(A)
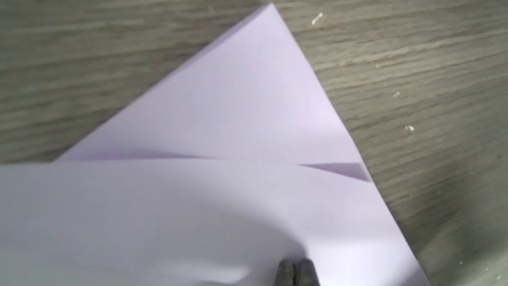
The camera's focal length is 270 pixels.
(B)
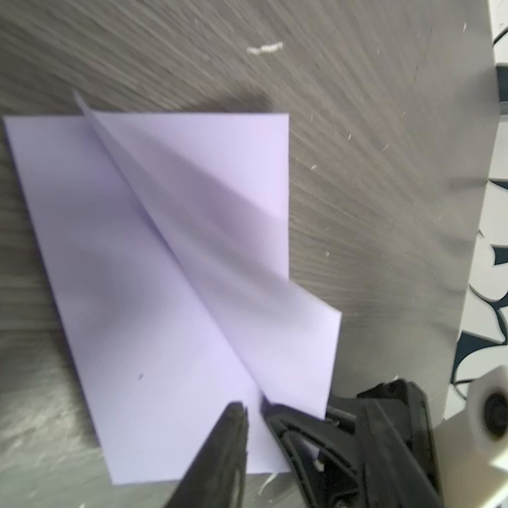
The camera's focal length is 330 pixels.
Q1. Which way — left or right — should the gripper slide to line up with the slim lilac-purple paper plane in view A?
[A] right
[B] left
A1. B

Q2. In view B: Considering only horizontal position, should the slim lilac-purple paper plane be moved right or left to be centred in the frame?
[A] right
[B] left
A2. A

